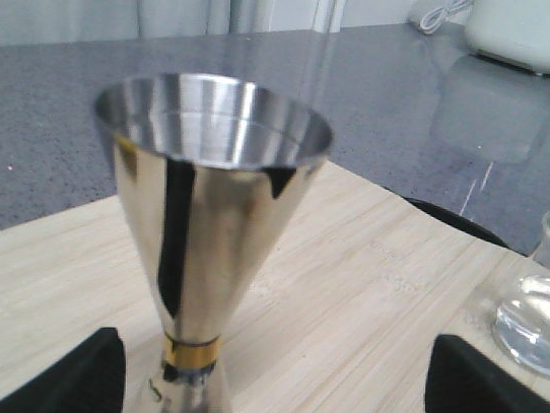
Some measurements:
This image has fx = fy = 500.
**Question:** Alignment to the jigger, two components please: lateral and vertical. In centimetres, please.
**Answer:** left 0.9 centimeters / up 4.9 centimeters

